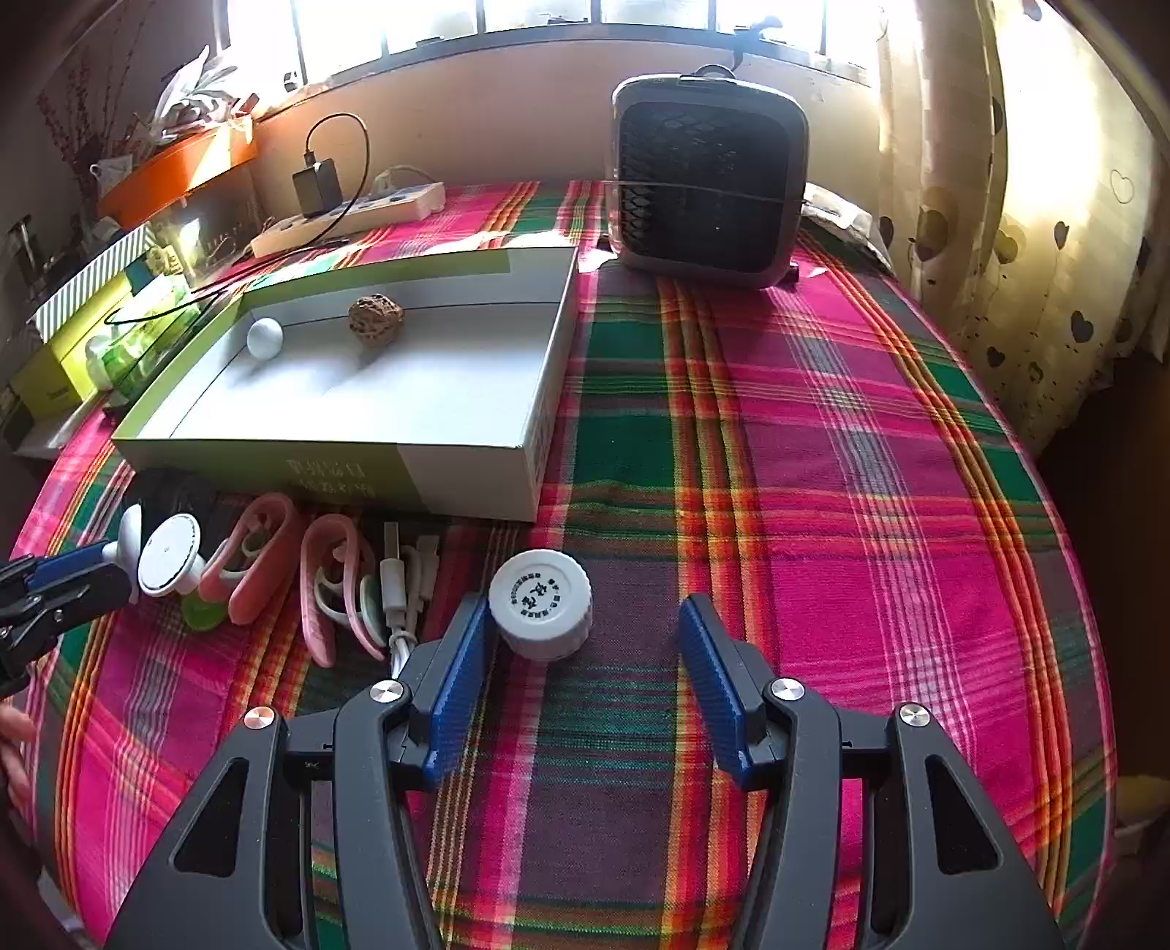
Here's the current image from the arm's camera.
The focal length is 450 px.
- the white ribbed cap at (542, 614) grasp width: 2.6 centimetres
- depth to the dark heater at (706, 191): 20.0 centimetres
- est. distance the white ribbed cap at (542, 614) to the dark heater at (706, 191): 22.8 centimetres
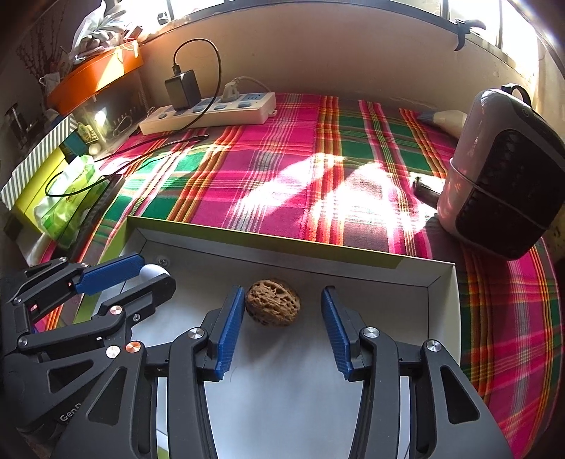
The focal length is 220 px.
- the walnut at (273, 302) grasp width: 3.0 centimetres
- depth to the egg at (153, 272): 12.8 centimetres
- est. distance the egg at (153, 272) to the box at (443, 282): 19.1 centimetres
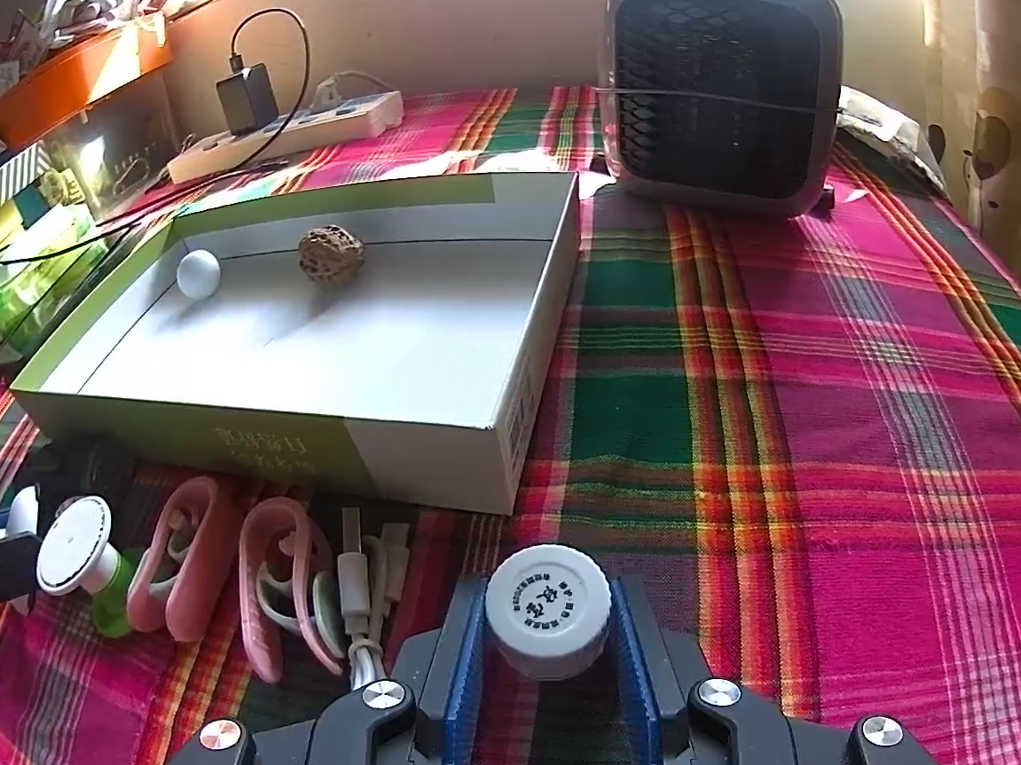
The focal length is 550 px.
- the small white bottle at (548, 608) grasp width: 2.6 centimetres
- depth to the small white bottle at (548, 608): 10.9 centimetres
- est. distance the small heater at (725, 88) to the small white bottle at (548, 608): 22.8 centimetres
